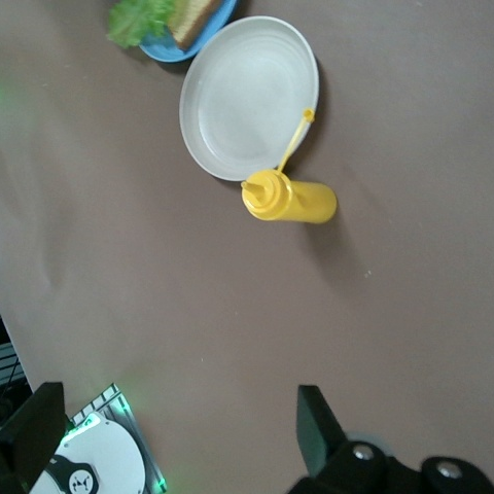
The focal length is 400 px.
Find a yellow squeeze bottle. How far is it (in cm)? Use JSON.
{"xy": [273, 198], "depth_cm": 34.5}
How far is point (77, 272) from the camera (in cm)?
74.9
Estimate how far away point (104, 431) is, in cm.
67.4
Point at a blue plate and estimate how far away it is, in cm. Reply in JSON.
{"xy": [161, 48], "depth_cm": 57.8}
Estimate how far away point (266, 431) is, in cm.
53.0
